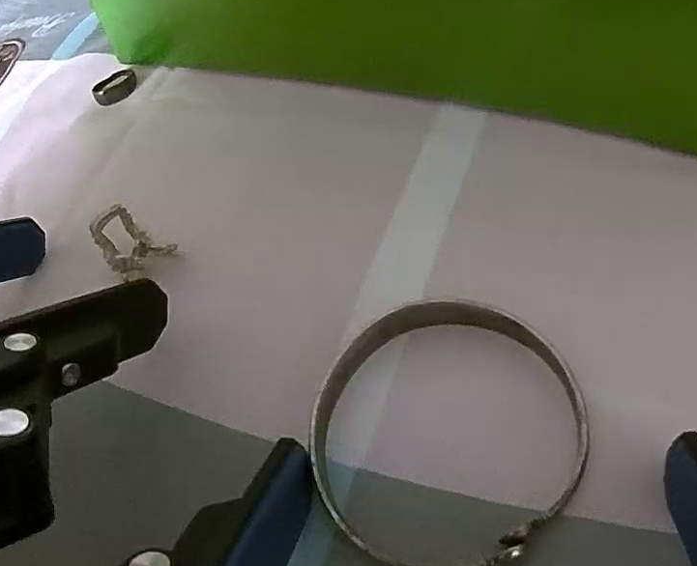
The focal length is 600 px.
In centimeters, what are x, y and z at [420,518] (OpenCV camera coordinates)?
(1.3, 4.9, 11.7)

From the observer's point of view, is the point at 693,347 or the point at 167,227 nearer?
the point at 693,347

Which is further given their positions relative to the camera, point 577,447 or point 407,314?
point 407,314

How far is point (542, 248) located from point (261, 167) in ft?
0.293

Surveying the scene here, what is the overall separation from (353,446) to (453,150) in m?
0.090

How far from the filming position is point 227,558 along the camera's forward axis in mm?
82

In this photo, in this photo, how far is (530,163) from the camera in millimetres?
162

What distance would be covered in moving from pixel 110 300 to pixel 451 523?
0.089 m

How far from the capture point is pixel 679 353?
4.80 inches

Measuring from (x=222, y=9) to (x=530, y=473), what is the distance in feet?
0.559

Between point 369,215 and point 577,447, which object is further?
point 369,215

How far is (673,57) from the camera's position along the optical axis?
127 mm

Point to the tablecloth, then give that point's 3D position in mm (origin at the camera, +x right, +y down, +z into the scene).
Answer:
[598,262], at (62, -5, 140)

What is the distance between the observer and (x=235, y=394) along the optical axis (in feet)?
0.466

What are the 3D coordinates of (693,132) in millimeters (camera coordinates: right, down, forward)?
(95, -44, 143)

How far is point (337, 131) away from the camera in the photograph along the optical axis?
0.604 feet

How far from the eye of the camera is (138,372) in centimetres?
15.2

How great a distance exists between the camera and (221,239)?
17.0 centimetres
